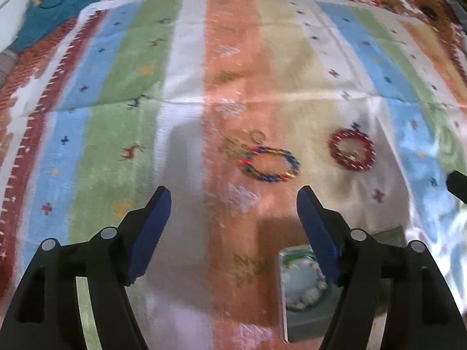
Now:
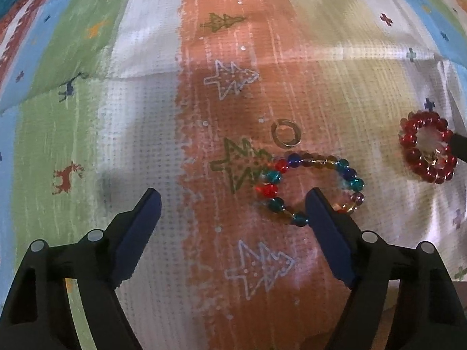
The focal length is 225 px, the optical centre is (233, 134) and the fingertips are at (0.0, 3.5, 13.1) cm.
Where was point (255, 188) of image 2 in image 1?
[239, 161]
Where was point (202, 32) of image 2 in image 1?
[216, 81]
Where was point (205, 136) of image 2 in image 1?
[216, 135]
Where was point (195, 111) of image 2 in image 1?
[211, 123]
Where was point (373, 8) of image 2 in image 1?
[325, 66]
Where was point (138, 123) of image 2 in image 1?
[180, 126]
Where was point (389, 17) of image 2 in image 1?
[337, 71]
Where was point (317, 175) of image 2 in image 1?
[272, 158]
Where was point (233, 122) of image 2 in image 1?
[230, 130]
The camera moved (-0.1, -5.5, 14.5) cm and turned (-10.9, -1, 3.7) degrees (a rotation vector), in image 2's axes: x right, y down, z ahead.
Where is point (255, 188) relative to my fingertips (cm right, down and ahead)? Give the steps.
In image 1: (239, 161)
Lens distortion: small
With the camera's turn undone = (239, 161) rotated by (10.9, 1, -3.7) degrees = (243, 118)
Disparity in y = 118 − 188 = -70 px
Pixels from centre = 118 − 134 = -16 px
Depth = (focal length × move down − pixels from centre × move ahead) ÷ disparity = (225 × (-5.5) − (-16) × 14.5) ÷ (-70) = (-1237.5 − (-232)) ÷ (-70) = -1005.5 ÷ (-70) = 14.4 cm
Right of the camera ≈ 1.5 cm
Down from the camera ≈ 3.6 cm
Offset = (right, down, depth) − fingertips = (1.5, 3.6, 14.4) − (0.0, 3.5, 13.1) = (1.5, 0.1, 1.3) cm
Between the fingers? maybe
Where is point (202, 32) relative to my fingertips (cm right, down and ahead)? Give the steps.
In image 1: (216, 81)
Lens distortion: too large to triangulate
Estimated depth ≈ 18.6 cm
Right of the camera ≈ -2.8 cm
Down from the camera ≈ -9.1 cm
Offset = (right, down, depth) − fingertips = (-2.8, -9.1, 18.6) − (0.0, 3.5, 13.1) = (-2.8, -12.6, 5.5) cm
Between the fingers? no
